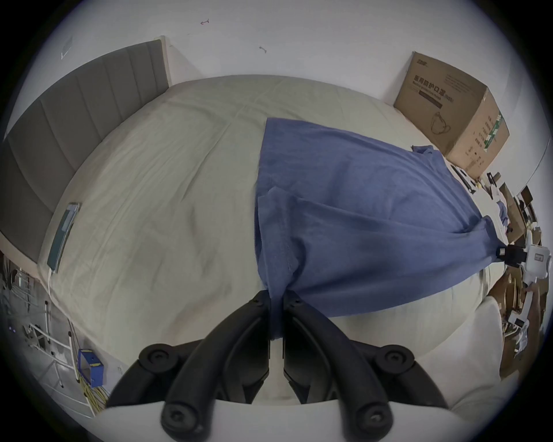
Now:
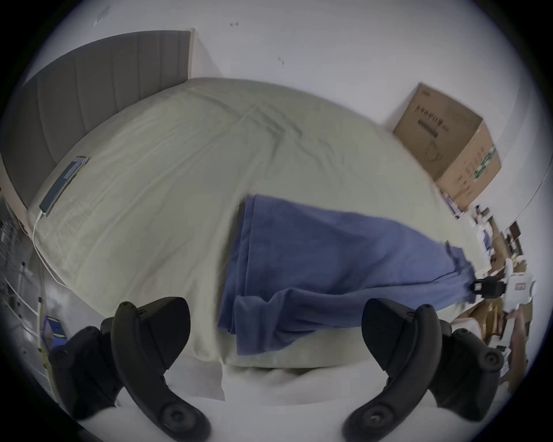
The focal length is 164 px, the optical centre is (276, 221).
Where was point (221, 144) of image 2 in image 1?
[210, 164]
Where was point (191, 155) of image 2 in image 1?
[180, 186]
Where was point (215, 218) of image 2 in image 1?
[216, 264]
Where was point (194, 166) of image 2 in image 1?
[184, 200]
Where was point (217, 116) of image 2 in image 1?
[202, 127]
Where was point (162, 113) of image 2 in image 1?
[145, 135]
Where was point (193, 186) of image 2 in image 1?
[187, 227]
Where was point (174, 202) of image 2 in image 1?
[171, 251]
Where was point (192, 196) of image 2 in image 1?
[188, 241]
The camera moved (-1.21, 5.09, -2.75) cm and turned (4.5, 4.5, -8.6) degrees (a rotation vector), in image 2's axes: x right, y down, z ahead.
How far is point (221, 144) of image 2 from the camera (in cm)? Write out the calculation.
Same point in image 1: (210, 164)
Lens distortion: too large to triangulate
Depth ≈ 26.5 cm
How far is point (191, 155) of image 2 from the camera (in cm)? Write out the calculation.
Same point in image 1: (180, 186)
Lens distortion: too large to triangulate
Depth ≈ 23.4 cm
